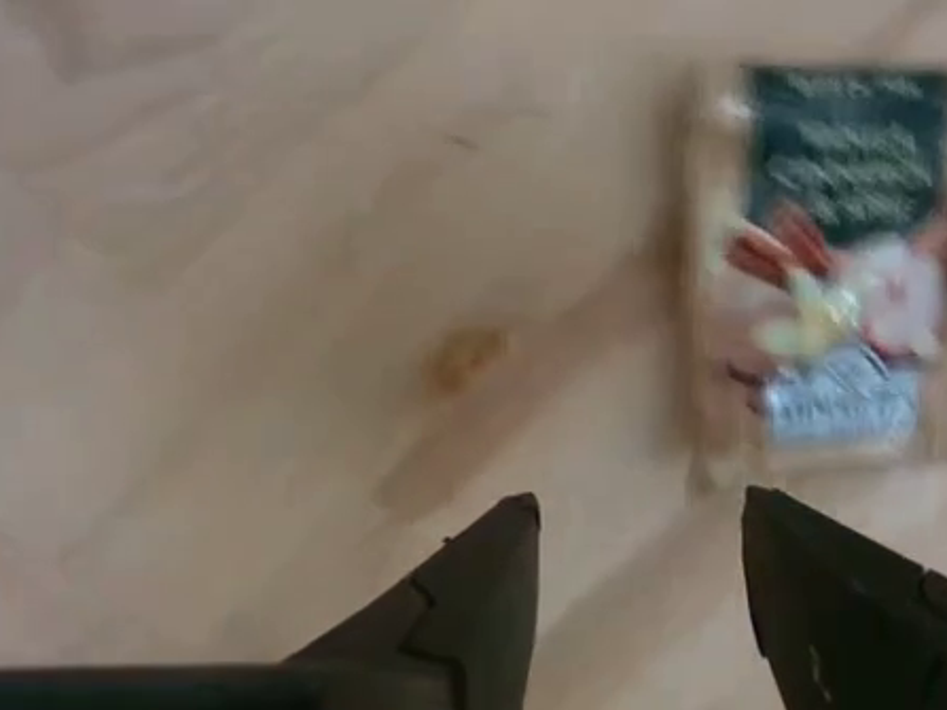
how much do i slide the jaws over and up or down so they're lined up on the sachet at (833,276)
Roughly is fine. Right: 4 centimetres and up: 3 centimetres
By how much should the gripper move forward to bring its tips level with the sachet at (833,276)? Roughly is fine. Around 4 centimetres
